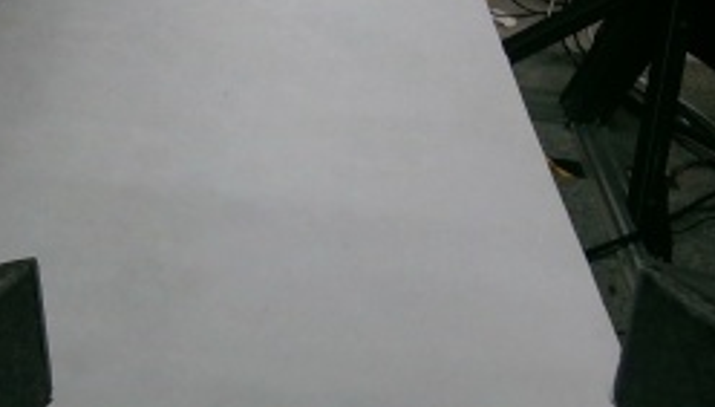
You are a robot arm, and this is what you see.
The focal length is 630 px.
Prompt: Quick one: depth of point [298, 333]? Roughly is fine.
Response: 175mm.

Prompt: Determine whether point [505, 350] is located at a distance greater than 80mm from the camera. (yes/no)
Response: Yes.

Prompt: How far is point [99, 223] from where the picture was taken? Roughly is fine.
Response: 184mm.

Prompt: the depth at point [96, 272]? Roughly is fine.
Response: 171mm.

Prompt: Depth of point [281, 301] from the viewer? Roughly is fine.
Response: 180mm.

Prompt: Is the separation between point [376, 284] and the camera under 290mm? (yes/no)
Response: Yes.

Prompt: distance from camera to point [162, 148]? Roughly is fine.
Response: 211mm.

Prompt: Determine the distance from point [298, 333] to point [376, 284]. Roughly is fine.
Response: 31mm.

